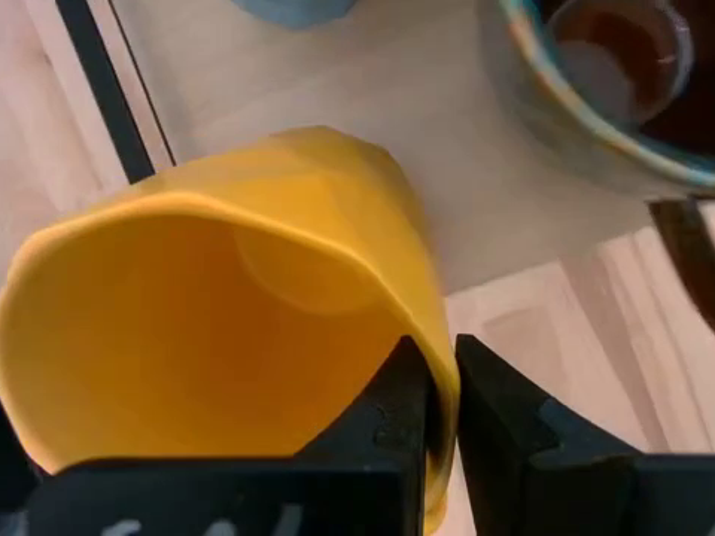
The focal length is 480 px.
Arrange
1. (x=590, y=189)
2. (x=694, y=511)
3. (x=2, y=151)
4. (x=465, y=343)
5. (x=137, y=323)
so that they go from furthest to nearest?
(x=2, y=151), (x=590, y=189), (x=137, y=323), (x=465, y=343), (x=694, y=511)

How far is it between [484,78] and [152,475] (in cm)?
19.4

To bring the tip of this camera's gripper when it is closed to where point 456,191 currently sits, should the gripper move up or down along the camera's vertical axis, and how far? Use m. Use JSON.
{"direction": "up", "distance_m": 0.052}

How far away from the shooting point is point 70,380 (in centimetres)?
11.0

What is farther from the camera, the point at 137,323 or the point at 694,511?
the point at 137,323

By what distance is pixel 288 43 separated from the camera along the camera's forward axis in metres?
0.207

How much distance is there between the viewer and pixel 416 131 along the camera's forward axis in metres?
0.201

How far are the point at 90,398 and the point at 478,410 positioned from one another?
0.088 metres

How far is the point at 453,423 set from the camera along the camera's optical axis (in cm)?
8.7

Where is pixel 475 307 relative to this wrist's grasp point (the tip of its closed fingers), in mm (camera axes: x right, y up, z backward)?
(66, -9, -236)

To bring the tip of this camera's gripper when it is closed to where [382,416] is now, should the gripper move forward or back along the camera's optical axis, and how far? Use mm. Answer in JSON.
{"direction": "back", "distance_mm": 40}

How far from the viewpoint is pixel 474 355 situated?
0.300ft

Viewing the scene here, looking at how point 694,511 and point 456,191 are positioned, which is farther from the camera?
point 456,191

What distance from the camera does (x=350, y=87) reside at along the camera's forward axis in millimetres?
204

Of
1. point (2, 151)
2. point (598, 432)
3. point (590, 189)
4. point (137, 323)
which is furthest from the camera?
point (2, 151)

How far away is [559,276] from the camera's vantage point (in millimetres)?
329

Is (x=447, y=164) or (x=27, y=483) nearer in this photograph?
(x=447, y=164)

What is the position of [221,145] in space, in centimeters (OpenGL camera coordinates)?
(-5.9, 5.4, -21.8)

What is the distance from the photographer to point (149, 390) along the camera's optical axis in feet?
0.418

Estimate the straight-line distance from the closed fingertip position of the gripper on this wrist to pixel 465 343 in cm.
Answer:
1.0

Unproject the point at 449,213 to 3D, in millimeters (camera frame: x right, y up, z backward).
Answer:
(39, 23, -202)

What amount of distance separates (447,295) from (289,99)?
0.108 meters

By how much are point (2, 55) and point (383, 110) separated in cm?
37.1

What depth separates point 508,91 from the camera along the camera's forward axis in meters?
0.190

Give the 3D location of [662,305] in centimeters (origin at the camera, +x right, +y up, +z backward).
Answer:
(21.0, -2.6, -31.4)

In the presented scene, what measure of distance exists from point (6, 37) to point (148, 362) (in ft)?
1.345

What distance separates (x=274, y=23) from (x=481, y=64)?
0.293ft
